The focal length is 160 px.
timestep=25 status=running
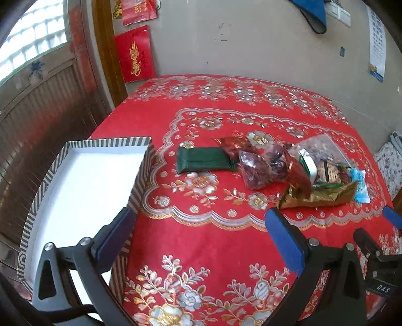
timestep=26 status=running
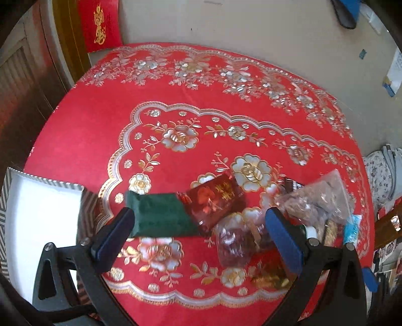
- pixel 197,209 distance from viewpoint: 140 mm.
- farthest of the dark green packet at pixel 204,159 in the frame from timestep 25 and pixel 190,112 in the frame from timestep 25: Pixel 190,112 in the frame from timestep 25.
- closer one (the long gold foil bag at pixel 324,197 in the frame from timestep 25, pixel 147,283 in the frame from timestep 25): Pixel 147,283 in the frame from timestep 25.
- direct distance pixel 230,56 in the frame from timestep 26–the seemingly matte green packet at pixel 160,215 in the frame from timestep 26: 435 mm.
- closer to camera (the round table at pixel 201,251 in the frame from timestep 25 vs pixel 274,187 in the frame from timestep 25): The round table at pixel 201,251 in the frame from timestep 25.
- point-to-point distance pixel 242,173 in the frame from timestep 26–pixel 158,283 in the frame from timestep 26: 169 mm.
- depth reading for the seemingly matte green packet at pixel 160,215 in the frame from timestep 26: 151 mm.
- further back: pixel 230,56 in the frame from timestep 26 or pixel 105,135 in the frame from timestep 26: Pixel 230,56 in the frame from timestep 26.
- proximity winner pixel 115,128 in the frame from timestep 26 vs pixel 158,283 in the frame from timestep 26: Pixel 158,283 in the frame from timestep 26.
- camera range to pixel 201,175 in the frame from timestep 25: 231 mm.
